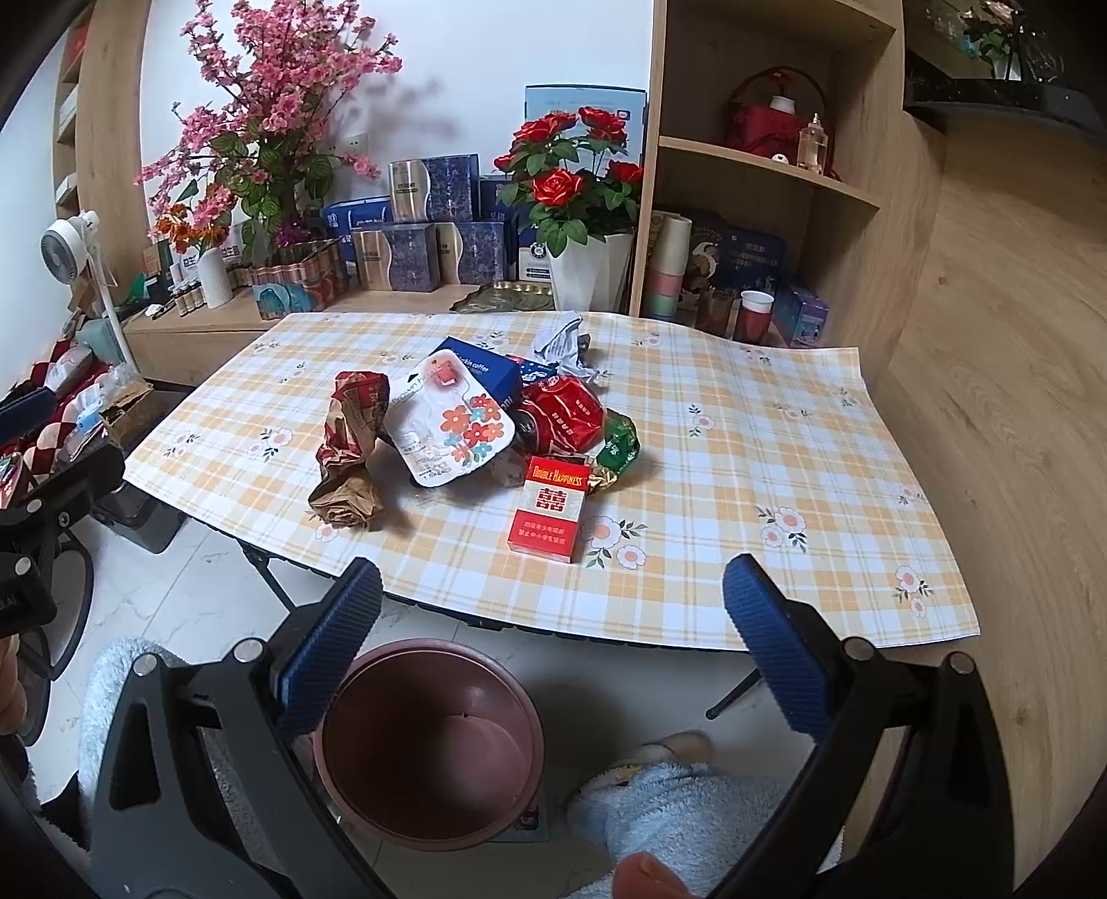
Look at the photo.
[request] What gripper opening do I need for the white flowered pouch? Roughly is fine. Write numbers in words.
[reply] Eleven centimetres.
[request] what is distance of the checked table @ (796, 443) to the camera
Roughly is fine. Write numbers in words.
[reply] Fifty-two centimetres.
[request] Which one is closer up, the white vase or the green wrapper @ (619, 443)?
[reply] The green wrapper.
[request] I'm about to grab the red cigarette pack. How wide is it? Roughly is fine. Write numbers in words.
[reply] Five centimetres.
[request] What's the camera depth reading for the empty maroon bin? Roughly is fine. Write numbers in words.
[reply] Fifty-three centimetres.
